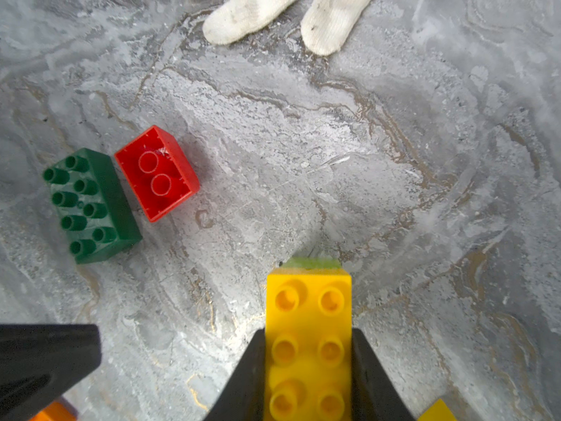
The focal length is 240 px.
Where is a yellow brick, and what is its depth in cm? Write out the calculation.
Location: (307, 330)
Edges: (266, 346), (350, 346)
Span in the image = 350 - 266 = 84 px
Actual span ≈ 3.0 cm
Depth = focal length · actual span / span in the image = 240 · 3.0 / 84 = 8.6 cm
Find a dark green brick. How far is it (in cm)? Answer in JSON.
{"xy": [100, 228], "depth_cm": 14.4}
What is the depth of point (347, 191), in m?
0.159
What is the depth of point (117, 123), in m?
0.170
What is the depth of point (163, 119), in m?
0.169
